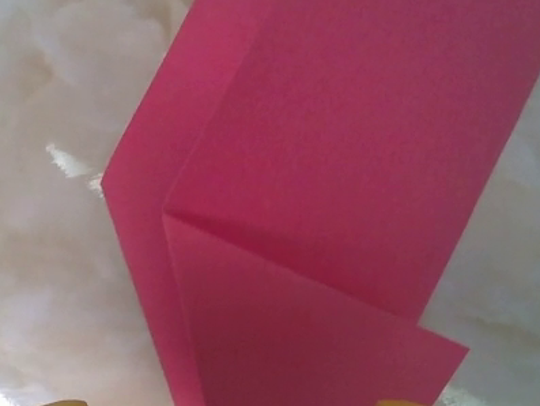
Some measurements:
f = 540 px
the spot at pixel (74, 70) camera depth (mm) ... 145
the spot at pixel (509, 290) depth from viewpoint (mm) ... 151
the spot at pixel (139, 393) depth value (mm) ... 141
